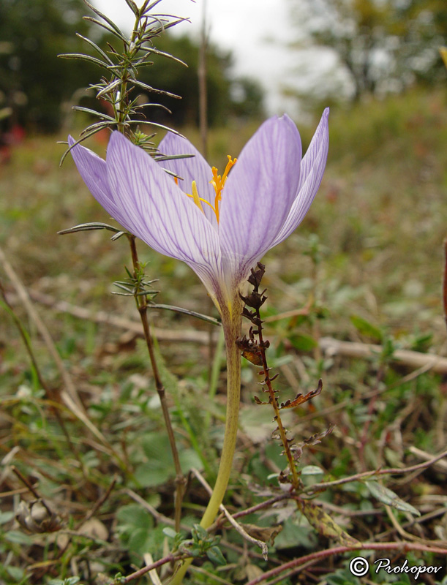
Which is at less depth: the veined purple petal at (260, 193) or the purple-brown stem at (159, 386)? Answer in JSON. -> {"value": "veined purple petal"}
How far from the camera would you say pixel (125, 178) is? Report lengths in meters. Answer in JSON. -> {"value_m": 0.162}
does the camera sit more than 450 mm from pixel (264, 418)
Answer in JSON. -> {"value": false}
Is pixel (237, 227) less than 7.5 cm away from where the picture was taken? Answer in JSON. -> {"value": false}
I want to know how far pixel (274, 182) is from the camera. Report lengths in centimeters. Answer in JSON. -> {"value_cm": 15.7}
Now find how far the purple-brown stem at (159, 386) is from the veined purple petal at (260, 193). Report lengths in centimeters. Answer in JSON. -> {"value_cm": 7.4}
